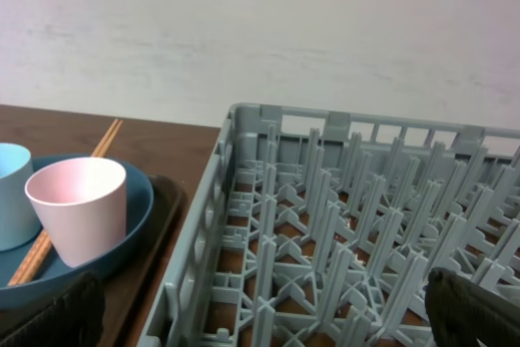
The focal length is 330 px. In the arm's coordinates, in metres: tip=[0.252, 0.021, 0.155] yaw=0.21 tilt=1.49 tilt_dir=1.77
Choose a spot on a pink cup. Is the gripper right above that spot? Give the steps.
Pink cup: at (76, 190)
Spot straight below the gripper: below the image
Offset right in the image ≈ -0.165 m
Offset up in the image ≈ 0.193 m
Image right, in the arm's axes = (cos(yaw), sin(yaw)) = (cos(0.21), sin(0.21)) = (0.978, 0.208)
Image up, in the arm's axes = (-sin(yaw), cos(yaw)) = (-0.208, 0.978)
Move = offset right × image right + offset up × image up = -0.165 × (0.978, 0.208) + 0.193 × (-0.208, 0.978) = (-0.202, 0.154) m
Goal = tip + move = (0.252, 0.021) + (-0.202, 0.154) = (0.050, 0.175) m
Length of the move = √((-0.202)² + 0.154²) = 0.254 m
Lined up (within 0.02 m)? 0.254 ≥ 0.02, so no
